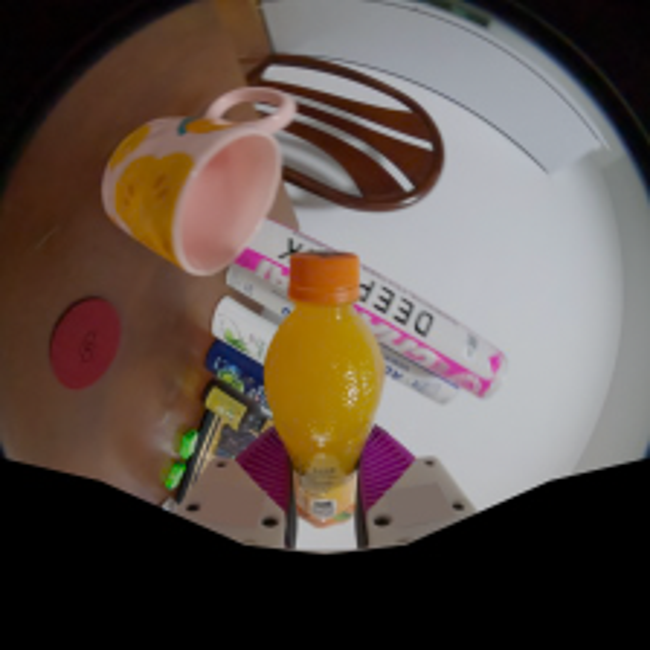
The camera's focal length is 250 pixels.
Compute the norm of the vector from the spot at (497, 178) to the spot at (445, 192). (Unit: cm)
28.2
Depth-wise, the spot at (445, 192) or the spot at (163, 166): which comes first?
spot at (163, 166)
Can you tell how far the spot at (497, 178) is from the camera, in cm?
63.3
